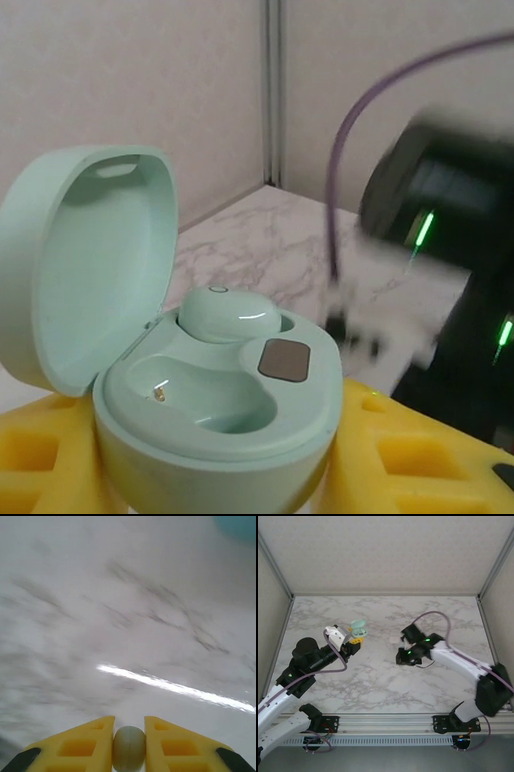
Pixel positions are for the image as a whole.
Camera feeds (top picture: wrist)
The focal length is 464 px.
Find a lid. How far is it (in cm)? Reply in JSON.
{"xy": [81, 268], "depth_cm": 8.4}
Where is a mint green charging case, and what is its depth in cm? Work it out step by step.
Position in the image: (214, 441)
Edge pixels: (14, 184), (302, 502)
Apparent size = sqrt((302 - 14)^2 + (502 - 184)^2) = 429 px
Physical size: about 5.9 cm
Distance = focal length * physical size / apparent size = 464 * 5.9 / 429 = 6.4 cm
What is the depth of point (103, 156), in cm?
7.1
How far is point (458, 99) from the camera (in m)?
0.687
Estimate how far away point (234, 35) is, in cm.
78.6
